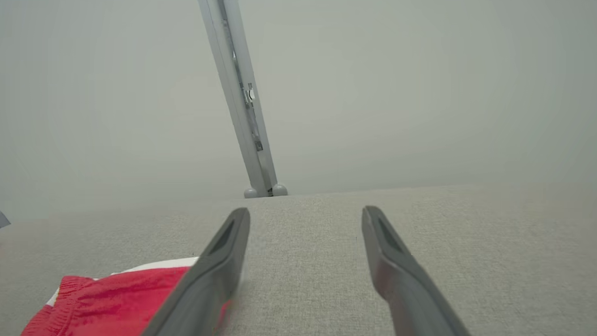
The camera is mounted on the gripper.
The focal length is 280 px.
Question: which is deeper the point at (x=501, y=261) or the garment at (x=105, y=316)
Answer: the point at (x=501, y=261)

Question: quick q: the point at (x=201, y=120) farther from cam than the point at (x=360, y=42)? True or false?
Answer: true

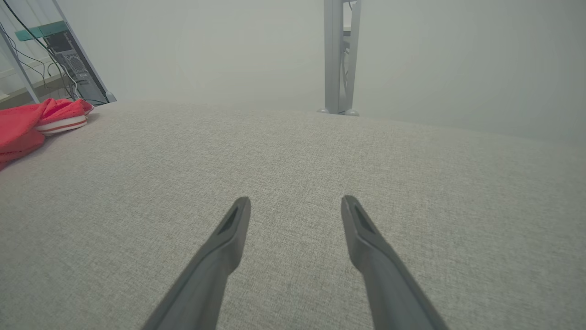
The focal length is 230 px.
Question: which is deeper the point at (x=265, y=209) or the grey metal post at (x=341, y=55)
Answer: the grey metal post at (x=341, y=55)

Question: quick q: the point at (x=61, y=306) farther from cam than the point at (x=390, y=78)? True or false?
Answer: false

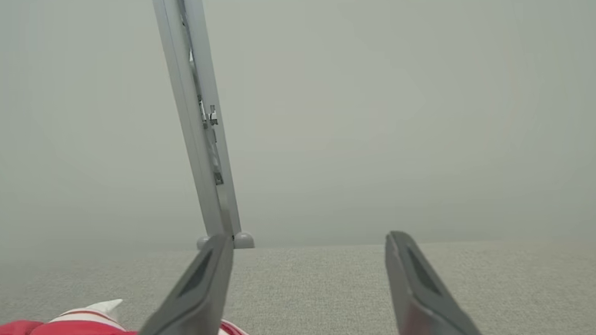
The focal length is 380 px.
Question: which is deeper the point at (x=532, y=207) or the point at (x=71, y=232)
Answer: the point at (x=71, y=232)

Question: quick q: the point at (x=581, y=289) farther from cam than the point at (x=201, y=207)? True or false?
Answer: false

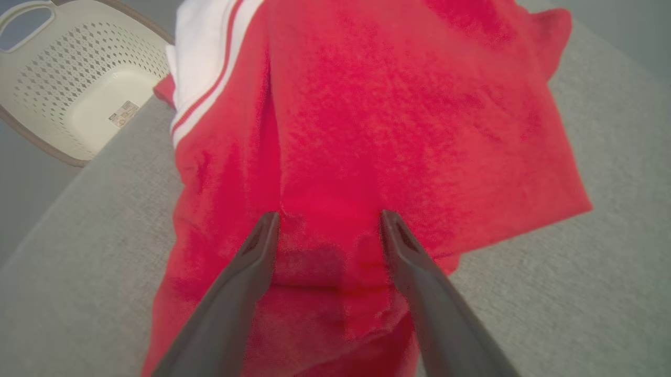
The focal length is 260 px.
Question: which is deeper the point at (x=526, y=302) or the point at (x=620, y=109)
Answer: the point at (x=620, y=109)

Question: quick q: the point at (x=576, y=357) farther from cam than the point at (x=565, y=72)? True or false?
Answer: false

